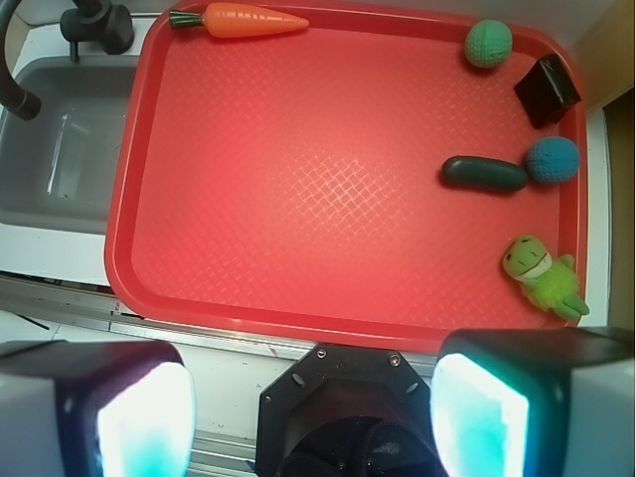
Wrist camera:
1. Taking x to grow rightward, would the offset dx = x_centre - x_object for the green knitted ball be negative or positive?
negative
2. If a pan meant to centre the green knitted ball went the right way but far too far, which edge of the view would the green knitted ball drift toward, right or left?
left
